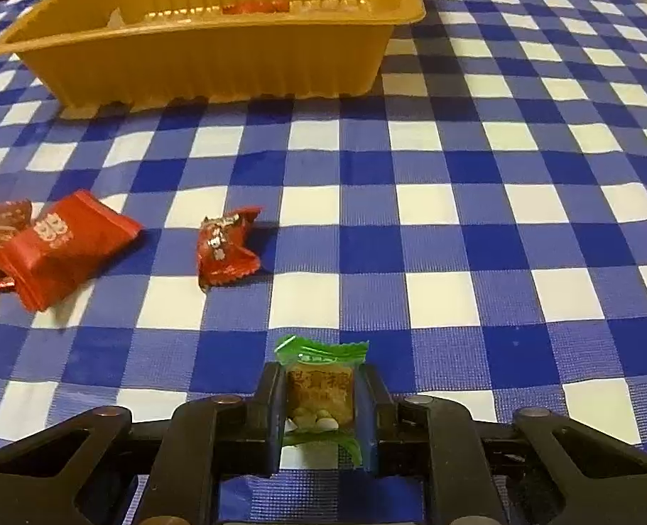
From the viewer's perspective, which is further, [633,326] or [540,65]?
[540,65]

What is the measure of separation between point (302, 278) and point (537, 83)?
0.718 ft

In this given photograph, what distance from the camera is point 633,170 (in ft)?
0.841

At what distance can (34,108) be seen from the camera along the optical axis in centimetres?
33.5

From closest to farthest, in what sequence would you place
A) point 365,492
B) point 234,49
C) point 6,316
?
point 365,492 → point 6,316 → point 234,49

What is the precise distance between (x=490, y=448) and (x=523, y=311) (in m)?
0.130

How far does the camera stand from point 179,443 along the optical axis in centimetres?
7.8

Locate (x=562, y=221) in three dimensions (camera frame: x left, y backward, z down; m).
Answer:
(-0.113, -0.233, -0.019)

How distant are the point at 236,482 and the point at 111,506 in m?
0.097

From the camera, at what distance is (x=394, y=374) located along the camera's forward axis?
18.7 centimetres

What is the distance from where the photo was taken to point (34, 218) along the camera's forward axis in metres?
0.257

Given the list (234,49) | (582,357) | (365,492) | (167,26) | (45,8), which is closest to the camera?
(365,492)

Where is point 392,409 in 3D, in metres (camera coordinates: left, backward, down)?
(-0.013, -0.098, 0.028)

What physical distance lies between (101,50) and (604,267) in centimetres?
29.5

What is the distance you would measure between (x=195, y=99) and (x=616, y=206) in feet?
0.834

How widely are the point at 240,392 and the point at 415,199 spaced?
0.403ft

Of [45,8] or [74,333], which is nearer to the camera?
[74,333]

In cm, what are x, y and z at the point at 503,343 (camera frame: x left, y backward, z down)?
(-6.8, -19.2, 3.1)

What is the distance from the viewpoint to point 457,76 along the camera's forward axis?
1.064 ft

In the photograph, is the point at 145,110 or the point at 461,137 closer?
the point at 461,137

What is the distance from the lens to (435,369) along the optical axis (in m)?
0.187

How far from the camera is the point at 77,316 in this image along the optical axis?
211 mm

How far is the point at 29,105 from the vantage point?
33.8 cm
